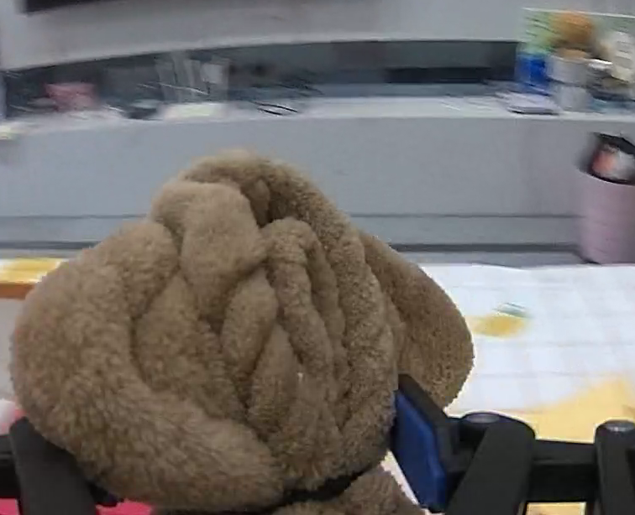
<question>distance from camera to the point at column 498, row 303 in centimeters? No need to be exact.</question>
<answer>60</answer>
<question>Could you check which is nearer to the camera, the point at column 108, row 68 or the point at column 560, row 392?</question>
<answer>point at column 560, row 392</answer>
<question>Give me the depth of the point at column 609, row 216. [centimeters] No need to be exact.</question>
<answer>141</answer>
